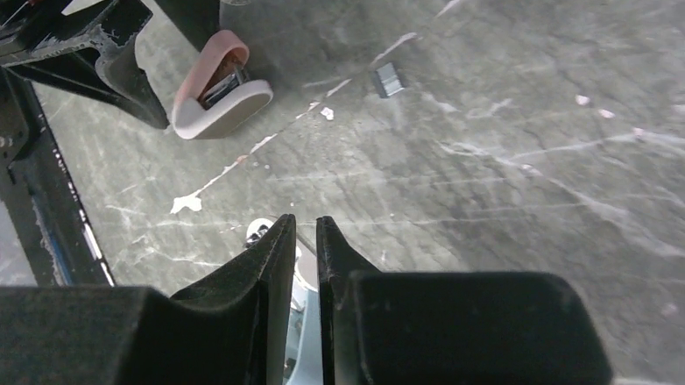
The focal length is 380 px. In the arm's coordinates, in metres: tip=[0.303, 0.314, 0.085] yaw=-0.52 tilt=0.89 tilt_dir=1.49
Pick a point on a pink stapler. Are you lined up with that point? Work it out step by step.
Pink stapler: pixel (219, 98)
Going straight down, the gripper lands at: (371, 199)
Offset right in the image ≈ -0.089 m
Offset up in the image ≈ 0.059 m
Image right, in the arm's axes = (cos(yaw), sin(yaw)) = (cos(-0.52), sin(-0.52)) = (0.868, -0.497)
Image up, in the arm's axes = (-sin(yaw), cos(yaw)) = (0.497, 0.868)
Move = offset right · image right + offset up · image up = -0.089 · (0.868, -0.497) + 0.059 · (0.497, 0.868) = (-0.048, 0.095) m
New position = tip + move = (0.303, 0.314) + (-0.048, 0.095) = (0.255, 0.409) m
Length of the move = √((-0.048)² + 0.095²) = 0.106 m
Lined up (within 0.02 m)? 0.106 ≥ 0.02, so no
